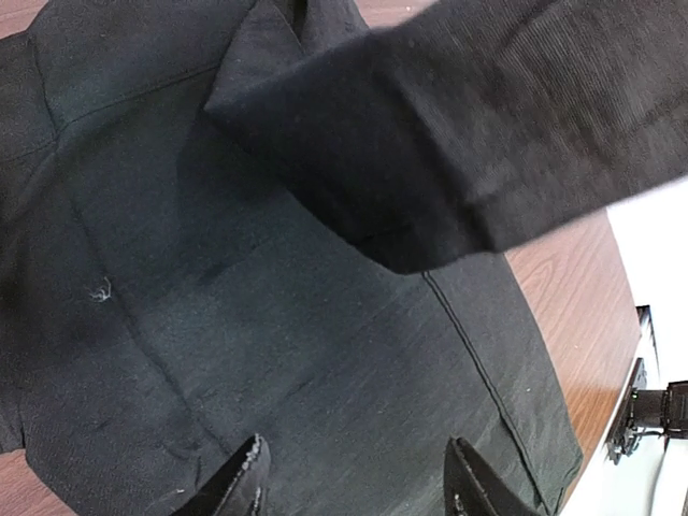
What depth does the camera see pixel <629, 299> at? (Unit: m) 0.496 meters.
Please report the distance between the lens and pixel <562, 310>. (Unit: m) 0.359 meters.
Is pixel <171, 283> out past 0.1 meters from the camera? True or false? True.
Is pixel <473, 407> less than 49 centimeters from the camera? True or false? True.
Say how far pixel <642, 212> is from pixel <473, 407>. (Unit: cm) 48.2 centimeters.
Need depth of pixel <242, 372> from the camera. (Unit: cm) 18.0 centimeters.
